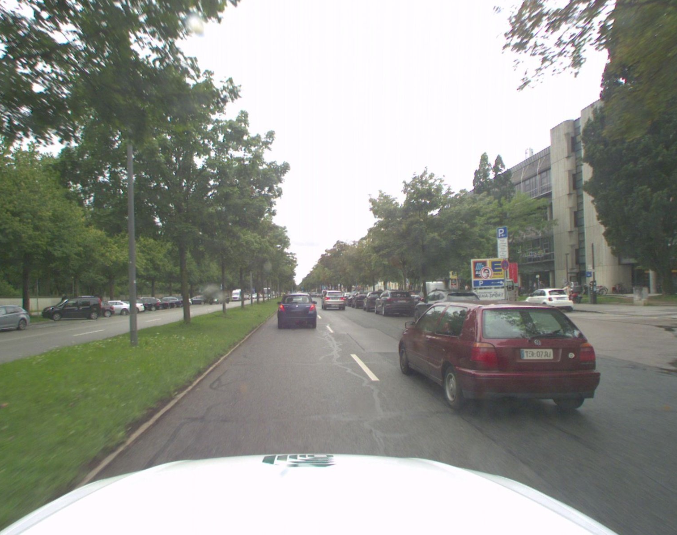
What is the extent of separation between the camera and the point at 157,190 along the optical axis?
13.3 metres

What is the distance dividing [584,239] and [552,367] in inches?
2180

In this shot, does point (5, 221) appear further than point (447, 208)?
No

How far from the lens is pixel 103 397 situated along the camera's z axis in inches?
197

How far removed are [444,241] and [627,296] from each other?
23.1 meters

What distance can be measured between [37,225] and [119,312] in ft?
55.8

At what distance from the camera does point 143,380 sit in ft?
20.0

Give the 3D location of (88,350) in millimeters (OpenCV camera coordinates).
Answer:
(-5581, 1831, 9006)

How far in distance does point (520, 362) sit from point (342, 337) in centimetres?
1007

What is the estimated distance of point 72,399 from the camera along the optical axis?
495 cm

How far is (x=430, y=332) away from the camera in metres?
7.09

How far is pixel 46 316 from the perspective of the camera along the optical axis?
3035 cm

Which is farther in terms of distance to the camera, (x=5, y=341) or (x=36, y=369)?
(x=5, y=341)

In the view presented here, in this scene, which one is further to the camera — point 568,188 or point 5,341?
point 568,188

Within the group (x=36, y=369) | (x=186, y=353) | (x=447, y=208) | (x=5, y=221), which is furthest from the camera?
(x=447, y=208)

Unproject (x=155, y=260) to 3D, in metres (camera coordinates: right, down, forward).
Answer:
(-23.46, -0.83, 52.90)

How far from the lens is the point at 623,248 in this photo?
1354 inches

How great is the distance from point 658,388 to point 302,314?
39.7 feet

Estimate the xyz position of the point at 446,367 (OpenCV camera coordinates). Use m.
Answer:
(1.36, 1.31, 5.79)

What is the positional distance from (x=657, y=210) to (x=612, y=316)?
953 centimetres

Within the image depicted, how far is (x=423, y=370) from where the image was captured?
6928mm

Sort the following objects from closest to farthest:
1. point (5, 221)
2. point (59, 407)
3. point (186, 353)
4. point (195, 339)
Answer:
point (59, 407) → point (186, 353) → point (195, 339) → point (5, 221)

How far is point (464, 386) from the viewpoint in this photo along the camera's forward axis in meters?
5.22
